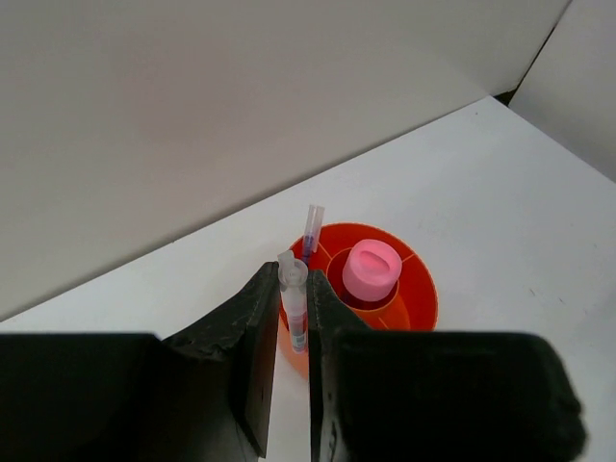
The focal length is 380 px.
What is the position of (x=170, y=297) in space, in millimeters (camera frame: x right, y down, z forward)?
(-151, 70, 416)

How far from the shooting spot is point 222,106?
1.171 feet

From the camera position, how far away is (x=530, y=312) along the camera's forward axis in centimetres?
45.2

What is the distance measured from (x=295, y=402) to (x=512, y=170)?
0.484 meters

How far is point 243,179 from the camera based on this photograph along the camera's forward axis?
1.506ft

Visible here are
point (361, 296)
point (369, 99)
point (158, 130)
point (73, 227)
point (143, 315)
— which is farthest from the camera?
point (369, 99)

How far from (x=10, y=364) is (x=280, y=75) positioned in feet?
1.240

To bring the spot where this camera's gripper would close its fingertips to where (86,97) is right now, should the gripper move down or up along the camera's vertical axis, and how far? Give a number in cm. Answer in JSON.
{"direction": "up", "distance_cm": 11.7}

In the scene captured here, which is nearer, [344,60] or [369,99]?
[344,60]

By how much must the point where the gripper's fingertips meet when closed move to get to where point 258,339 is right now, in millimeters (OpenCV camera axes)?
(-6, 8, -61)

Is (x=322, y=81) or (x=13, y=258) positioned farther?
(x=322, y=81)

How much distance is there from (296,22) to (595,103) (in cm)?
58.0

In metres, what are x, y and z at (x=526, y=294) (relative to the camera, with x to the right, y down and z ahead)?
(0.270, 0.074, 0.465)

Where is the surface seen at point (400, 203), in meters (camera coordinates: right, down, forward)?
(0.130, -0.043, 0.530)

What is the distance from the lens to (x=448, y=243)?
0.499 meters

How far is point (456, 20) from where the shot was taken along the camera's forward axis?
18.60 inches

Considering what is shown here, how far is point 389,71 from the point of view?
47.0 cm

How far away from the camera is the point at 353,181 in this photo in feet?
1.786

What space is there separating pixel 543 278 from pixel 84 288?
0.552 metres

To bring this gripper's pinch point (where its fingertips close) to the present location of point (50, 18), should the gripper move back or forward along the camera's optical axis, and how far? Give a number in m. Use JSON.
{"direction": "forward", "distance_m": 0.078}

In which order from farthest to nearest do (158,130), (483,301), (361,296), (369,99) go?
(369,99) > (483,301) > (158,130) > (361,296)

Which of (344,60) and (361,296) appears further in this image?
(344,60)

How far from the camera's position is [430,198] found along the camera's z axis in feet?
1.779

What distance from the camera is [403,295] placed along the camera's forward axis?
394 millimetres

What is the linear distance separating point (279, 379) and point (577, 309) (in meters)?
0.374

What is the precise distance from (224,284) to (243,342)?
14.46 inches

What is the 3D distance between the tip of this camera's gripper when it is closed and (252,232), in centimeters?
33.3
